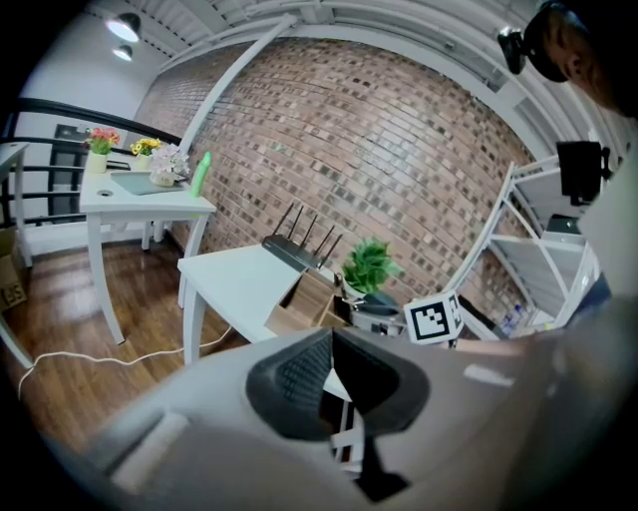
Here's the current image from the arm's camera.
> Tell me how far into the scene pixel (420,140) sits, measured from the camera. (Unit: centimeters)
Somewhere near 61.7 centimeters.
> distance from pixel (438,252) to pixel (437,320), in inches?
Roughly 27.6 inches in a straight line.
